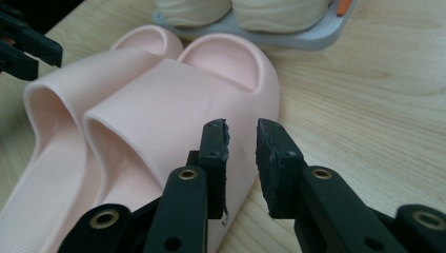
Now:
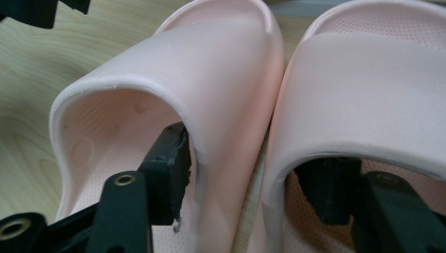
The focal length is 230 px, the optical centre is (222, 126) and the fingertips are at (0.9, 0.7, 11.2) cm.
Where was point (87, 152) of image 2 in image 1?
[52, 124]
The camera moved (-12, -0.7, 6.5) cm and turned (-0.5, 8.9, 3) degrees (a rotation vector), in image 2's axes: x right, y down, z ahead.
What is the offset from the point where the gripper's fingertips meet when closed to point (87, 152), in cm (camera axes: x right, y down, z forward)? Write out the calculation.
Match in image 1: (52, 124)
Lens distortion: small
Without the rotation = (52, 124) rotated by (0.5, -8.9, -3) degrees = (-11, 133)
Disparity in x = -11 - 87 = -98 px
Pixels from centre = -11 - 222 = -233 px
Depth = (focal length * move right - pixels from centre * move ahead) / disparity = (230 * (-12) - (-233) * 6.5) / (-98) = (-2760 - (-1514.5)) / (-98) = -1245.5 / (-98) = 12.7 cm
Right of the camera = (x - centre x) * depth / focal length = (87 - 222) * 12.7 / 230 = -7.5 cm
Down from the camera = (y - centre y) * depth / focal length = (152 - 126) * 12.7 / 230 = 1.4 cm
Offset = (right, down, depth) - fingertips = (-7.5, 1.4, 12.7) - (0.9, 0.7, 11.2) = (-8.4, 0.7, 1.5) cm
Between the fingers? no
